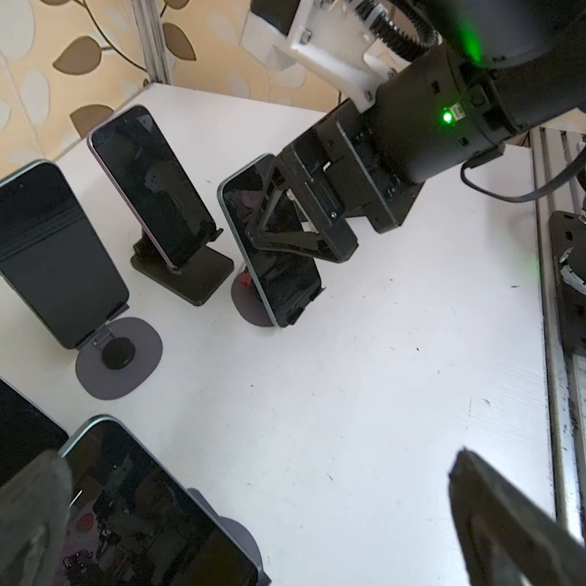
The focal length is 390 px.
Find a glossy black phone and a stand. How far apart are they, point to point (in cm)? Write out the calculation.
Glossy black phone: pixel (129, 146), depth ~ 36.5 cm
Stand: pixel (121, 351), depth ~ 39.0 cm
Difference across the image ~ 18.9 cm
Depth difference = 39.0 - 36.5 = 2.5 cm
Distance = sqrt(difference across the image**2 + depth difference**2) = sqrt(18.9**2 + 2.5**2) = 19.1 cm
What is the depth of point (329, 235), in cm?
20.8
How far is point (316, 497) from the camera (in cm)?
30.4
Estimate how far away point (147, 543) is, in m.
0.191
